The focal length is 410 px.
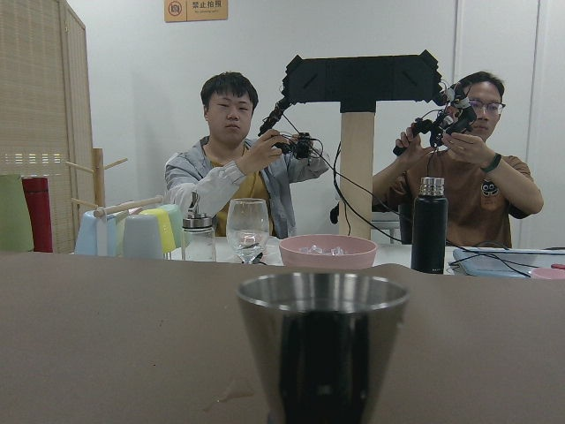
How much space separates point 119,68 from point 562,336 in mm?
2713

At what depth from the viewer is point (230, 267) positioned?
62.4 centimetres

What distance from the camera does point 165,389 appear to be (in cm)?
30.4

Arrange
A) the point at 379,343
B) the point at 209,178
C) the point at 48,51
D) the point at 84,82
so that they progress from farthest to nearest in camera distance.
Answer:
the point at 84,82 → the point at 48,51 → the point at 209,178 → the point at 379,343

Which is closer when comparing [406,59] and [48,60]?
[406,59]

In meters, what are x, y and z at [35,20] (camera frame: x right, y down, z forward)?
(-0.994, -0.779, 1.640)

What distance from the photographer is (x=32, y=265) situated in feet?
2.072

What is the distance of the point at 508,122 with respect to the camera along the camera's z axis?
231.1 centimetres

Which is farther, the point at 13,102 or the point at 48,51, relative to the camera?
the point at 48,51

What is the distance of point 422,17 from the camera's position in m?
2.307

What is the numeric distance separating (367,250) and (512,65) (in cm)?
201.1

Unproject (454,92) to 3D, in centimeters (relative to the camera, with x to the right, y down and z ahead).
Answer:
(48.9, -34.9, 117.3)

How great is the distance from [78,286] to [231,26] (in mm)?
2253

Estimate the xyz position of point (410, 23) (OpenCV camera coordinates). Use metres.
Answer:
(0.719, -1.081, 2.322)

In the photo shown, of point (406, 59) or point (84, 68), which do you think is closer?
point (406, 59)

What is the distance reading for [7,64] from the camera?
1519 mm

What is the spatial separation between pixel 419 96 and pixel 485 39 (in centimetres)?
151.3

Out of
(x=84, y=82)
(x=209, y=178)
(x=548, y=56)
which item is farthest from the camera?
(x=548, y=56)

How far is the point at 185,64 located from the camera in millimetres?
2503

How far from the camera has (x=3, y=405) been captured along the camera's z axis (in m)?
0.282

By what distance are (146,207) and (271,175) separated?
2.200ft

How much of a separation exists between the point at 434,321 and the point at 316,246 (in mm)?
482

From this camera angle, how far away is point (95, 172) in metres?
1.062
